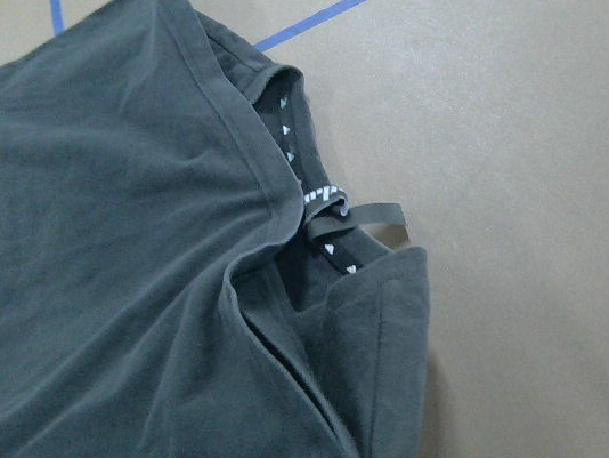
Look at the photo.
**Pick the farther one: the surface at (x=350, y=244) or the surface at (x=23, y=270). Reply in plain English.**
The surface at (x=23, y=270) sits farther back.

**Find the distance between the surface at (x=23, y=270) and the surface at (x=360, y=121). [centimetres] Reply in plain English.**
~23.2 cm

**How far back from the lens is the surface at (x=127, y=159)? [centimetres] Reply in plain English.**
About 33.6 cm.

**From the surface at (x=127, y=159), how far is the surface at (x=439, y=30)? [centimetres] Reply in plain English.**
~21.4 cm

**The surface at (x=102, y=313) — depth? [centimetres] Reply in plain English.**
It's roughly 30.9 cm from the lens.

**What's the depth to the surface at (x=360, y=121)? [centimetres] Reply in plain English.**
Maybe 32.6 cm.

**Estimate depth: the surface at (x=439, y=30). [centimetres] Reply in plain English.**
It's about 33.4 cm away.

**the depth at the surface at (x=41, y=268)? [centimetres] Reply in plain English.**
33.6 cm or so.

